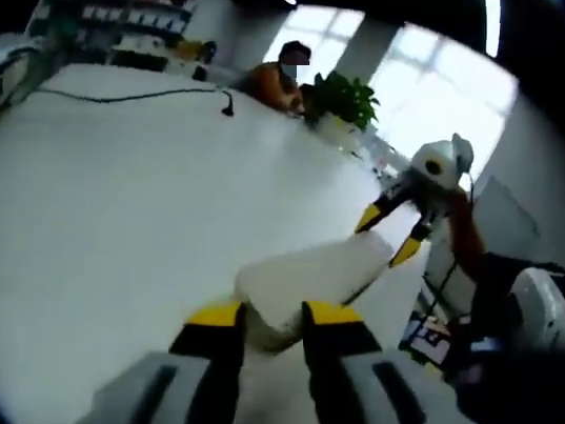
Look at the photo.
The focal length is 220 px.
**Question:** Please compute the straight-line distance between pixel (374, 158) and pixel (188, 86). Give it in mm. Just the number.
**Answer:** 1256

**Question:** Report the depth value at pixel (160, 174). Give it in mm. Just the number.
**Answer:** 219

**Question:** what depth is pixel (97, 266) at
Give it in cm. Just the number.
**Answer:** 10.6

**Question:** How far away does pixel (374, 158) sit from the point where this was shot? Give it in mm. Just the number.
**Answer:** 1433

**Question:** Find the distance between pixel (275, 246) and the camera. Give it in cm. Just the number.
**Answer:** 21.9

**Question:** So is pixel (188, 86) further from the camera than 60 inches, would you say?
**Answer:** no

